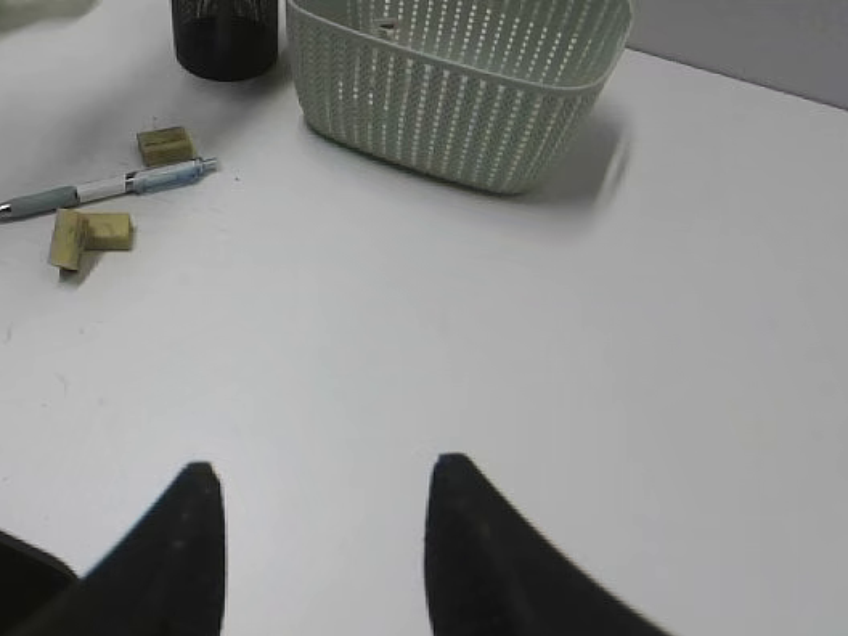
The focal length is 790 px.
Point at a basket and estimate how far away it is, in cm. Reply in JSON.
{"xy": [468, 92], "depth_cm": 45.7}
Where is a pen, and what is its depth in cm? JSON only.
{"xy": [146, 180], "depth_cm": 49.3}
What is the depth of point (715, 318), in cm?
46.3
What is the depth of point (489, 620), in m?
0.09
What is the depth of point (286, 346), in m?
0.43
